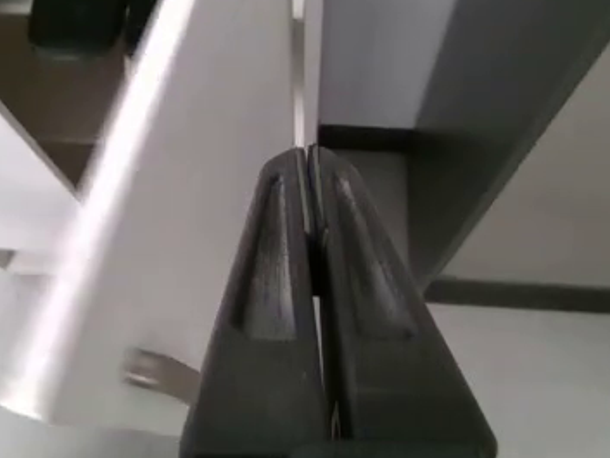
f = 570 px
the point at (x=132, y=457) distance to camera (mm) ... 876
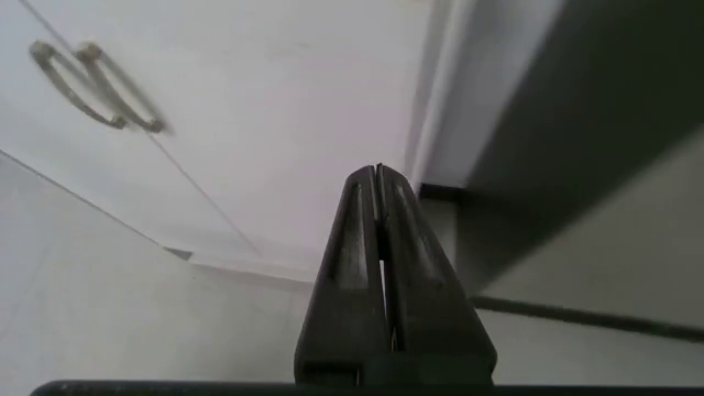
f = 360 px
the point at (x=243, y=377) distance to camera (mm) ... 830
